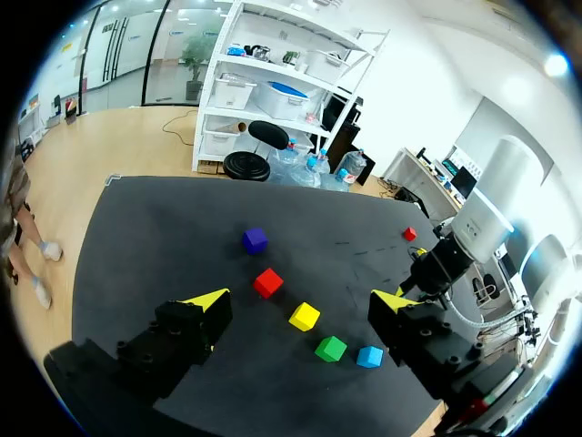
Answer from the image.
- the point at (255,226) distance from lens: 35.9 centimeters
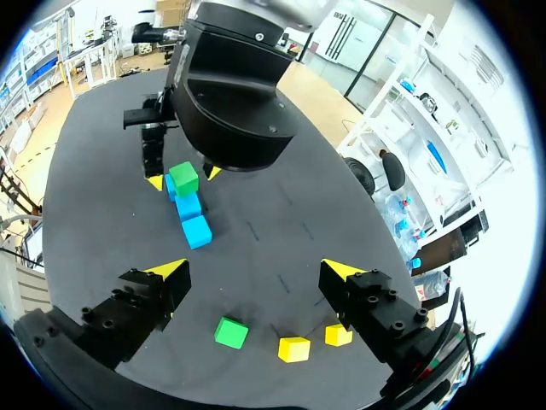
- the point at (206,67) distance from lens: 7.8 centimeters
